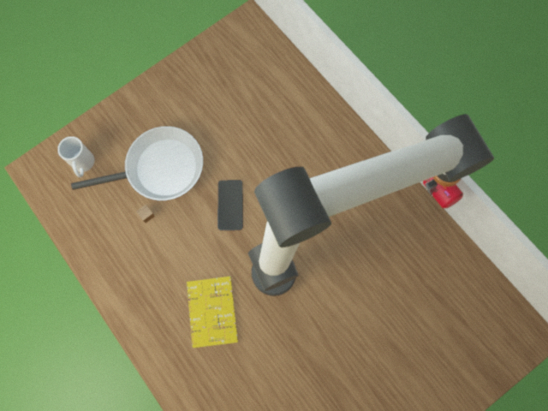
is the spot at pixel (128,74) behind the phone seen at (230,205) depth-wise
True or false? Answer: True.
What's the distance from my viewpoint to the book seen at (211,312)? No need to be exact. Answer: Its depth is about 5 ft.
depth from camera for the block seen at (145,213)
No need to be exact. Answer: I'd estimate 5 ft.
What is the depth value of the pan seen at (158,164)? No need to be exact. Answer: It's 5 ft away.
